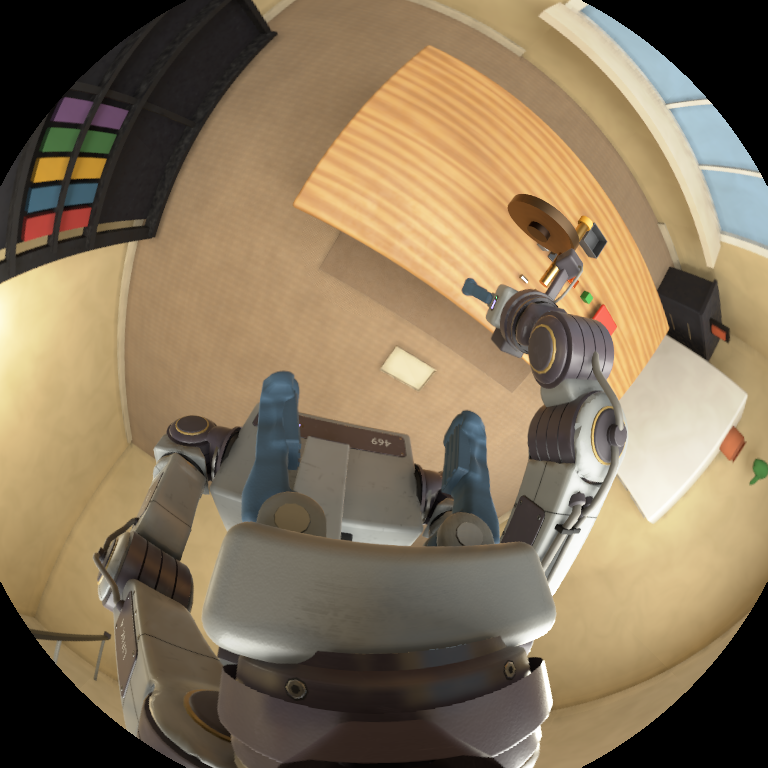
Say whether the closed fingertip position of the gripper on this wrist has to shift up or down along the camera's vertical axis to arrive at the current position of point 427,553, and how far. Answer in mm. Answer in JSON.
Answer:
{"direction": "down", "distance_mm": 22}

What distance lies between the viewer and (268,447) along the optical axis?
0.249 ft

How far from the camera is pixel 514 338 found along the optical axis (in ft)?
0.78

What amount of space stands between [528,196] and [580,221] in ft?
0.74

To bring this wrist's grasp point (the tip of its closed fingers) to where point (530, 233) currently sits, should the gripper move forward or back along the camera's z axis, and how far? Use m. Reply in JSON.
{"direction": "forward", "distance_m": 0.438}

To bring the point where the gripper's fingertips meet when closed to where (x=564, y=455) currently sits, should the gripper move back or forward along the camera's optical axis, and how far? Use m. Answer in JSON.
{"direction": "forward", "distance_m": 0.018}

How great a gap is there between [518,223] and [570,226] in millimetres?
204

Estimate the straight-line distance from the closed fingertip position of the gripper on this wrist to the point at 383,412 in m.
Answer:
2.01

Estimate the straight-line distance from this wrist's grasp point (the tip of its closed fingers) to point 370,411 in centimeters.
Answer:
200.5

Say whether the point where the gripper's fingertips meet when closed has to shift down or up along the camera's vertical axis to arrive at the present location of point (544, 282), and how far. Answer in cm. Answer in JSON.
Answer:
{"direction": "up", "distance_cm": 29.5}

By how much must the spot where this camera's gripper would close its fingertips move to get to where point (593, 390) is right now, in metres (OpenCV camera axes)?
(0.160, -0.007, 0.028)

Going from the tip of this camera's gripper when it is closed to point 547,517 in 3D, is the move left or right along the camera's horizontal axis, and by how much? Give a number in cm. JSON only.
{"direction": "right", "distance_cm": 11.4}

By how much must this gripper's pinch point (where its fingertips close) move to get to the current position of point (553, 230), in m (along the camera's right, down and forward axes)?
(0.430, -0.398, 0.354)

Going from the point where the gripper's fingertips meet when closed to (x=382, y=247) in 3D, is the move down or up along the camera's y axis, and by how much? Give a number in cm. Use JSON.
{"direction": "up", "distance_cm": 47.3}

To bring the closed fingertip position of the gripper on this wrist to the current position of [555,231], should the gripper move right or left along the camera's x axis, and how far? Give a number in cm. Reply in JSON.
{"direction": "right", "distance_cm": 43.3}

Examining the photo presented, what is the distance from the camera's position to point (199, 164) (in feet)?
3.37

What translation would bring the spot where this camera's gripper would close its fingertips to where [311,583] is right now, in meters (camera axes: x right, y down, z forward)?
(-0.009, 0.021, -0.089)

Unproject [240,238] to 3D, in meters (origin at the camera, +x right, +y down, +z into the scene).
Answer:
(-0.966, -0.979, 1.375)

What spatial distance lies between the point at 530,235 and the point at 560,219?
20.4 centimetres

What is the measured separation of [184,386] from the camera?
1944 mm
